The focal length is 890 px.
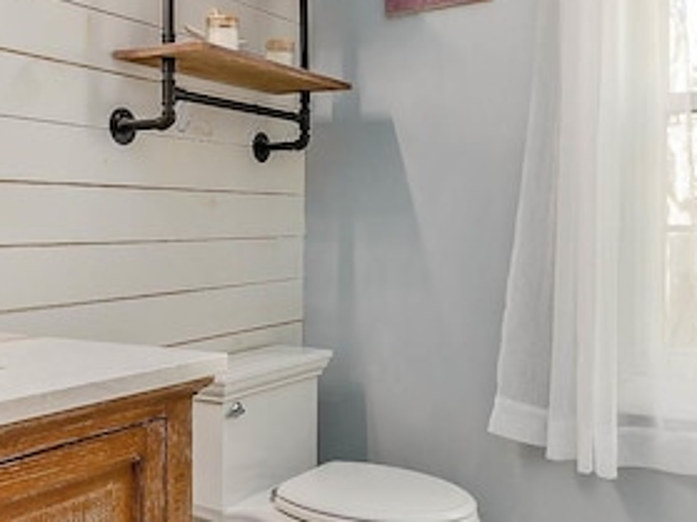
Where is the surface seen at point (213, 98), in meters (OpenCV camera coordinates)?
(-0.31, -0.37, 2.04)

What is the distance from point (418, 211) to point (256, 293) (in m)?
0.49

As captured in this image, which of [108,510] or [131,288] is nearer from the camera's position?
[108,510]

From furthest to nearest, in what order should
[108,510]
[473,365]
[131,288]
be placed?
[473,365] > [131,288] > [108,510]

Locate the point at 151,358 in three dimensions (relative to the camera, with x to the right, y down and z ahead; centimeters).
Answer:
(-29, 14, 132)

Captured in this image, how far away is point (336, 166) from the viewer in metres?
2.55

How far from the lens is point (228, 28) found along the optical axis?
2.00 m

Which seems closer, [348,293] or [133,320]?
[133,320]

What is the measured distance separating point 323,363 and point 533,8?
105 centimetres

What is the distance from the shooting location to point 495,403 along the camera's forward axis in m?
2.22

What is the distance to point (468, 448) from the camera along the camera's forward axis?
93.1 inches

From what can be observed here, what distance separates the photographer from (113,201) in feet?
6.35

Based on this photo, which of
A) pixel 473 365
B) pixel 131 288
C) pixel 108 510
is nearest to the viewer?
pixel 108 510

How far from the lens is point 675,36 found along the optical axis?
1.98 m

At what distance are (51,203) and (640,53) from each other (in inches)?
52.0

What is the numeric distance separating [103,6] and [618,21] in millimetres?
1137

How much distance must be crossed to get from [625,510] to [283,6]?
160 cm

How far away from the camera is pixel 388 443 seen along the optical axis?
8.14ft

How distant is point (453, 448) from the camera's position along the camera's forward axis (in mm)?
2385

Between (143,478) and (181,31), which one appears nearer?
(143,478)

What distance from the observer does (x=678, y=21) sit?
198cm

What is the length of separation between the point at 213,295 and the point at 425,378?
2.02 feet

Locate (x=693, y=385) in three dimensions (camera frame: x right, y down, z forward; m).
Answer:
(0.76, 0.27, 1.98)
